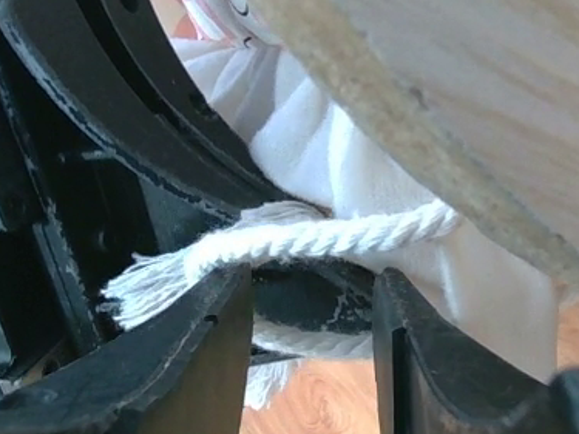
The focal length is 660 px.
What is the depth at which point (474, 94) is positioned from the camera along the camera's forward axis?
4.8 centimetres

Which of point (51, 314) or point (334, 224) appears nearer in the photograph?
point (334, 224)

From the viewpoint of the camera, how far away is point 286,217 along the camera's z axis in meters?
0.159

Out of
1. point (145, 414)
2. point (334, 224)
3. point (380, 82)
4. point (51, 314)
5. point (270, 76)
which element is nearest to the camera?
point (380, 82)

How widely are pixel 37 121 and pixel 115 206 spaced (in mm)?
28

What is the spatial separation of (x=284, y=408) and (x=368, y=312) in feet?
0.797

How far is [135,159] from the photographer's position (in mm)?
148

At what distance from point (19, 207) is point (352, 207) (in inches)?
2.94

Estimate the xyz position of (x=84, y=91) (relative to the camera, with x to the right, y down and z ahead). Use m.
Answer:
(-0.044, -0.027, 0.146)

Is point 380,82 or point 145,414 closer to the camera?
point 380,82

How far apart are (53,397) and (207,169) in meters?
0.088

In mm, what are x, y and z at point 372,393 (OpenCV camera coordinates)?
(41, 85, 322)

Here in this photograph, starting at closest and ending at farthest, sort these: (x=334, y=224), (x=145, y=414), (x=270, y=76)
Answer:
1. (x=145, y=414)
2. (x=334, y=224)
3. (x=270, y=76)

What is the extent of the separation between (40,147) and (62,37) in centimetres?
2.5

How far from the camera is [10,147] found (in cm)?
14.9

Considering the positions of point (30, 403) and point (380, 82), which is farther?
point (30, 403)

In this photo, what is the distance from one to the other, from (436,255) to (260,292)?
1.76 inches

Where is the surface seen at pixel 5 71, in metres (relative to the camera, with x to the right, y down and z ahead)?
(-0.060, -0.031, 0.144)

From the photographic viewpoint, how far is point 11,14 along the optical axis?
0.137 metres

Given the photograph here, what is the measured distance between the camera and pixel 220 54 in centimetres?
21.1

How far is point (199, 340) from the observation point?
101 millimetres

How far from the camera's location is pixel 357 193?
0.506 feet

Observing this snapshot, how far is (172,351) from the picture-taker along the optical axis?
96 mm
